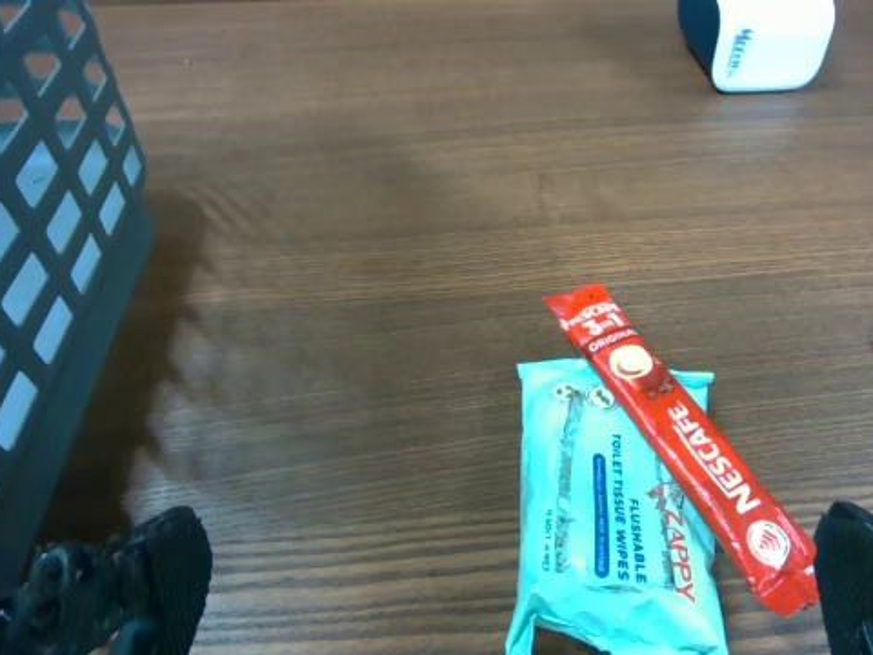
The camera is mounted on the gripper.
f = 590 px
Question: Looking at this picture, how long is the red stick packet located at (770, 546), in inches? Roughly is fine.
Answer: Approx. 6 in

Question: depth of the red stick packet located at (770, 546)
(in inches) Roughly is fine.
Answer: Approx. 8 in

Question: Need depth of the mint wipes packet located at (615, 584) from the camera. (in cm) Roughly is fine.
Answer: Approx. 19 cm

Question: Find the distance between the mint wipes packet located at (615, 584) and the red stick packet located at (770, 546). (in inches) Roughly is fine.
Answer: Approx. 2 in

